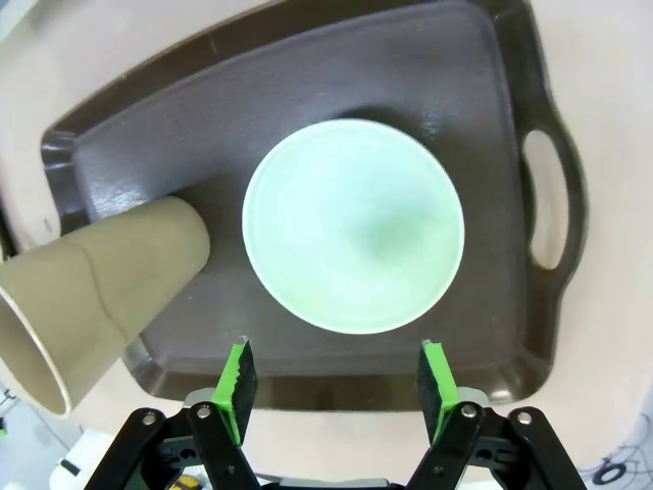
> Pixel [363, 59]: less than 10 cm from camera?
no
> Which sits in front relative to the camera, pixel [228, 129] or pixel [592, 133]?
pixel [592, 133]
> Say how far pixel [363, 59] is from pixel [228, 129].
10.5 cm
